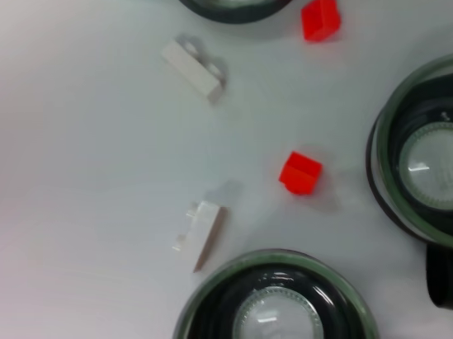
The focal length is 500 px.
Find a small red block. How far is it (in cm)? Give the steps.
Position in the image: (300, 173)
Endpoints: (292, 192), (308, 157)
Size in the image = sqrt((308 - 292)^2 + (192 - 157)^2) = 38 px
Real size ≈ 1.8 cm
Depth = focal length * real size / size in the image = 500 * 1.8 / 38 = 23.7 cm
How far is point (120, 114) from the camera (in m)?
0.25
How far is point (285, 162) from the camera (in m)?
0.24
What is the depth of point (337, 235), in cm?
23.2
